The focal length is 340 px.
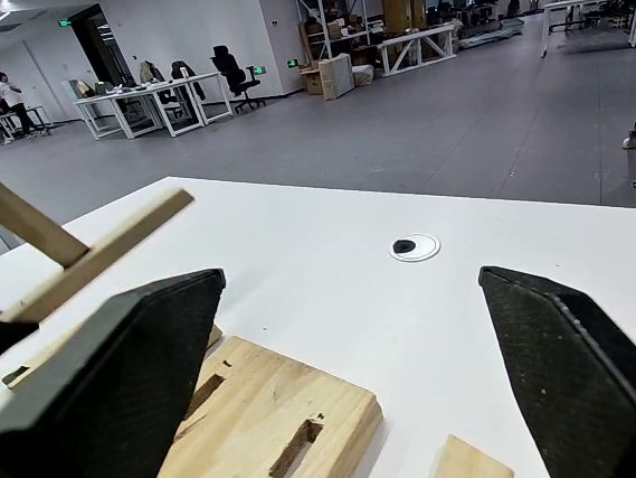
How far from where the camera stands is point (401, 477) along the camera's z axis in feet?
0.608

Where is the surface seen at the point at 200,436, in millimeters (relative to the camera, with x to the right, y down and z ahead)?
(-73, 124, 212)

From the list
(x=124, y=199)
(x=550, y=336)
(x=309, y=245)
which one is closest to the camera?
(x=550, y=336)

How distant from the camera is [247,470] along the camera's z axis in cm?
18.6

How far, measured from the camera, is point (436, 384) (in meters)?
0.229

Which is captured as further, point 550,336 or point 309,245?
point 309,245

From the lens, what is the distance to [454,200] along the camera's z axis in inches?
17.46

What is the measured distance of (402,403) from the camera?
0.223 m

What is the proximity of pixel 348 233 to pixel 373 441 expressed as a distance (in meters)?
0.270

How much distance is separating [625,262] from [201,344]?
353 mm

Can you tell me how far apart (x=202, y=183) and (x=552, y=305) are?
30.83 inches

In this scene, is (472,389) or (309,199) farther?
(309,199)

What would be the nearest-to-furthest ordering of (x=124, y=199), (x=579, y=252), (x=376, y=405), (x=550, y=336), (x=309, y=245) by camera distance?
(x=550, y=336) < (x=376, y=405) < (x=579, y=252) < (x=309, y=245) < (x=124, y=199)

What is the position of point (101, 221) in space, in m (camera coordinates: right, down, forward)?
(-0.423, -0.033, 0.705)

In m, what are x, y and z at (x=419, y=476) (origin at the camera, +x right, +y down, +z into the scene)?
(0.058, 0.135, 0.183)

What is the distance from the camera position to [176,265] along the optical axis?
47.9 cm

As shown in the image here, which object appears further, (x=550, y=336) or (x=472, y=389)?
(x=472, y=389)

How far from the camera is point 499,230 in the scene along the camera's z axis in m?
0.364

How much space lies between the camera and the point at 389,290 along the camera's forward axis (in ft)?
1.070

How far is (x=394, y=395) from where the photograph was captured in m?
0.230

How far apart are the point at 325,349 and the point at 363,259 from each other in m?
0.131

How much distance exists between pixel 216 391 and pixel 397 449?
0.422ft

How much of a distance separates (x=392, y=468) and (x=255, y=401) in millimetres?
96
